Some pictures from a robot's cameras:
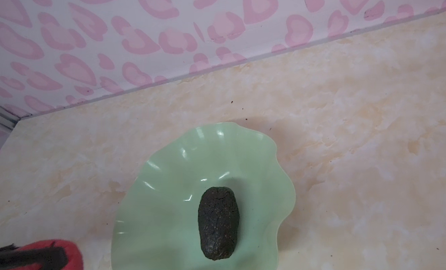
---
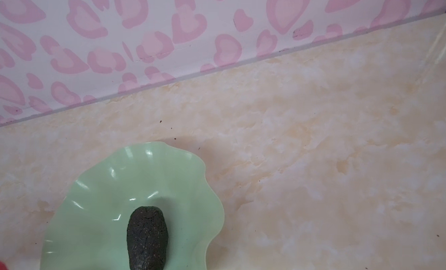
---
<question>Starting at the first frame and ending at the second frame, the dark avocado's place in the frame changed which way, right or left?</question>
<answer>left</answer>
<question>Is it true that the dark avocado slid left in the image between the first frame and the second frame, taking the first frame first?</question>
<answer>yes</answer>
